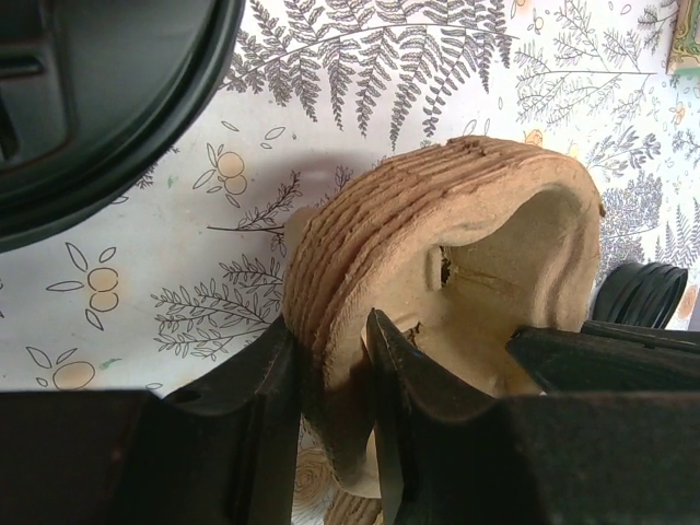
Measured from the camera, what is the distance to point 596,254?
0.138 m

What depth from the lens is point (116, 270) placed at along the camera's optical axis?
15.0cm

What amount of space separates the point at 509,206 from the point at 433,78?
0.121m

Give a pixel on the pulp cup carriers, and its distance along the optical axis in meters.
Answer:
(438, 219), 0.099 meters

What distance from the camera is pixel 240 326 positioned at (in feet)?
0.596

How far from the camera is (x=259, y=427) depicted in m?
0.065

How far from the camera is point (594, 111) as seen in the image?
27.8cm

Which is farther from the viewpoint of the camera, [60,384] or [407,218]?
[60,384]

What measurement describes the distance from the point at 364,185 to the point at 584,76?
0.225 m

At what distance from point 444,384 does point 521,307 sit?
0.084 metres

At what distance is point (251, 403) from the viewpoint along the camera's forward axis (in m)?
0.069

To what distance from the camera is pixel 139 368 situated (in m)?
0.164

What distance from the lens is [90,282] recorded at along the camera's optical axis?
0.147m

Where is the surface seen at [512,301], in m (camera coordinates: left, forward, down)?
(-0.062, 0.155, 0.013)

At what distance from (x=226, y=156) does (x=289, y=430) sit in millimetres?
104

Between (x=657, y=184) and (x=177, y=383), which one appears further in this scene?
(x=657, y=184)

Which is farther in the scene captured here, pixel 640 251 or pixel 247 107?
pixel 640 251

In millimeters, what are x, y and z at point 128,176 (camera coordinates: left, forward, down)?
(31, 62, -13)
